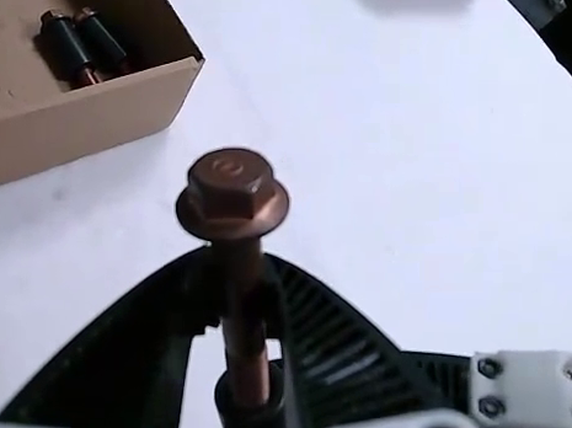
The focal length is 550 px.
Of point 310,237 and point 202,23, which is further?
point 202,23

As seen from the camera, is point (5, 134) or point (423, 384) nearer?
point (423, 384)

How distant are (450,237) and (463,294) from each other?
0.043 m

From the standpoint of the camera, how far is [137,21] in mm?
341

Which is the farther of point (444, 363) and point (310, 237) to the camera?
point (310, 237)

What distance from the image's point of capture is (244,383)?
0.130m

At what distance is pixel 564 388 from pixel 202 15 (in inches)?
14.27

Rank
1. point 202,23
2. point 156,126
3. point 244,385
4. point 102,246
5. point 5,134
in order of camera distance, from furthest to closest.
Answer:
1. point 202,23
2. point 156,126
3. point 102,246
4. point 5,134
5. point 244,385

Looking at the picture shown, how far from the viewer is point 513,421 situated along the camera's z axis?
0.133 metres

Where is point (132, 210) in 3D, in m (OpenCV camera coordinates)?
(-0.088, -0.002, 0.316)

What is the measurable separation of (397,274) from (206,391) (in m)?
0.153

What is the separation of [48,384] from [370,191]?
33.3cm

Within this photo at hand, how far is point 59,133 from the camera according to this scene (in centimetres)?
27.4

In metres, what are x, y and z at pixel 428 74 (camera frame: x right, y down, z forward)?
(0.128, -0.125, 0.498)

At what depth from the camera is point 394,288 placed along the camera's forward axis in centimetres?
37.1

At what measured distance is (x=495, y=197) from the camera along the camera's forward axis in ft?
1.495

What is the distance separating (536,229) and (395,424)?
0.423 metres

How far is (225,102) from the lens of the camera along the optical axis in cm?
38.3

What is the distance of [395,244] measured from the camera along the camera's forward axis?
1.276 feet

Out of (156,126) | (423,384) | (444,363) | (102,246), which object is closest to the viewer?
(423,384)

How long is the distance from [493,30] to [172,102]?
408 millimetres

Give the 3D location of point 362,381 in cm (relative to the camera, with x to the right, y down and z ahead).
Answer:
(1.2, 2.6, 9.0)

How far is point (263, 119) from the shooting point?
0.390 meters
